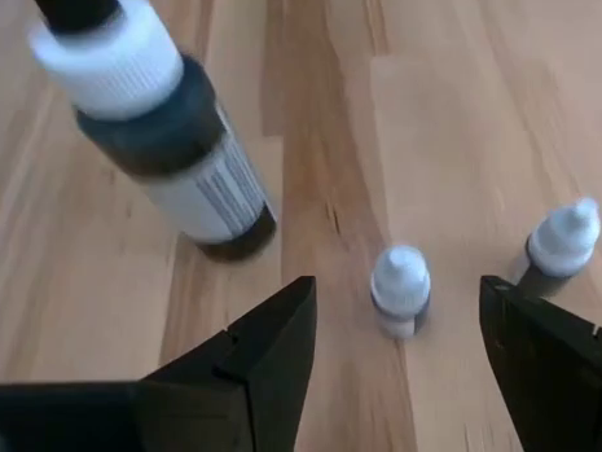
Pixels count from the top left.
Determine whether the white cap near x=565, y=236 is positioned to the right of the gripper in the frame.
Yes.
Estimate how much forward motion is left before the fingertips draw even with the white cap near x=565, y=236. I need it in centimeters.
1.3 cm.
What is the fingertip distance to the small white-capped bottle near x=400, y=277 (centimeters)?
0.4 cm.
